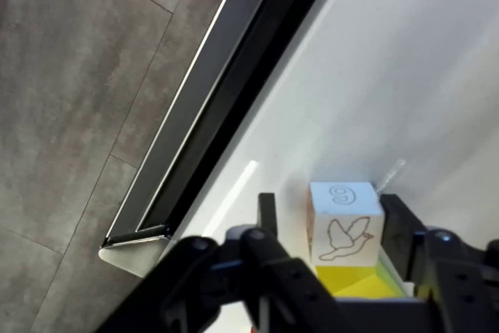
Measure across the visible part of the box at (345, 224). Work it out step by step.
True span ≈ 3.9 cm
Edges: (345, 182), (345, 265)
Span in pixels = 265 - 182 = 83 px
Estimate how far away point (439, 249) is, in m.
0.12
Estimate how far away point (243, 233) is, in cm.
12.6
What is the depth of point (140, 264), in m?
0.27
